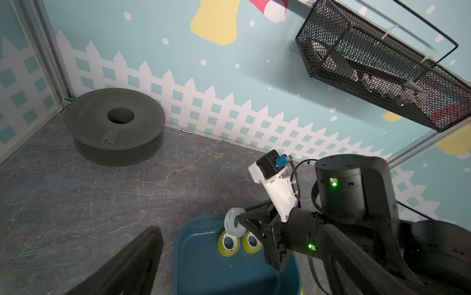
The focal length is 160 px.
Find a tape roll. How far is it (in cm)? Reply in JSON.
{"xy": [228, 252], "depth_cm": 35.2}
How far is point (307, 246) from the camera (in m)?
0.21
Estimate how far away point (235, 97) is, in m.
0.51
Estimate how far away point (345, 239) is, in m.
0.08
